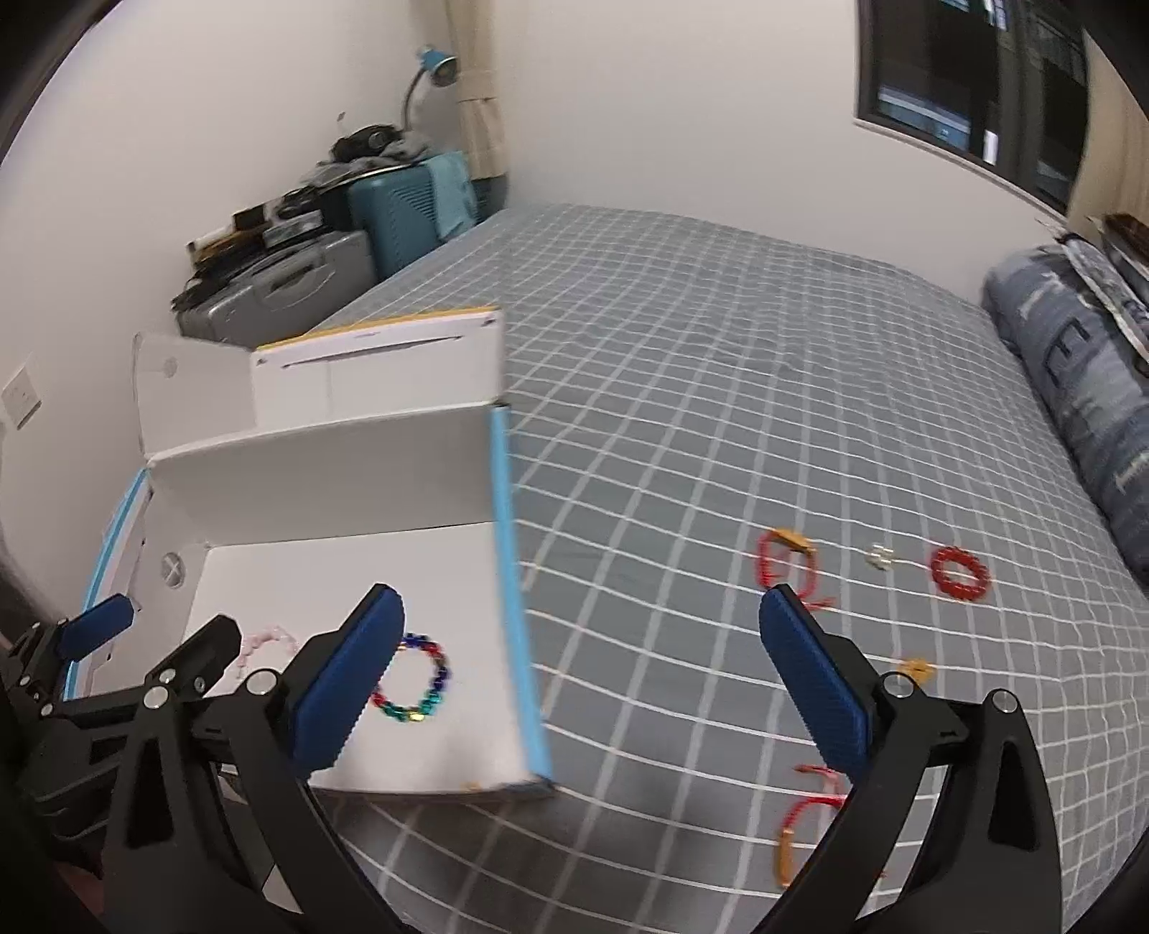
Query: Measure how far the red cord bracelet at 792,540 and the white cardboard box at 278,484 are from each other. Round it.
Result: 43cm
